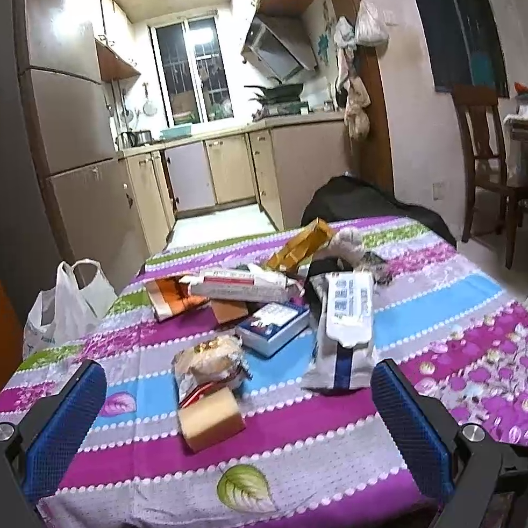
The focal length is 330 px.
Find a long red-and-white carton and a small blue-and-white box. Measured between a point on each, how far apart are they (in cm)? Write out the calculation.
Long red-and-white carton: pixel (240, 284), depth ≈ 39.0 cm
Small blue-and-white box: pixel (273, 327), depth ≈ 33.9 cm
Gap across the image ≈ 5.4 cm
Depth gap = 39.0 - 33.9 = 5.1 cm
Straight-line distance = √(gap across the image² + depth gap²) = √(5.4² + 5.1²) = 7.4 cm
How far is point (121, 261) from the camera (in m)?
1.275
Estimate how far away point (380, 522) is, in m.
0.157
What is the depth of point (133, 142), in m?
2.924
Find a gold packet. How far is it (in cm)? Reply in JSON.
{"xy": [302, 245], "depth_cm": 45.3}
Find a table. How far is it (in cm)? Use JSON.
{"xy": [293, 443], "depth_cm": 23.2}
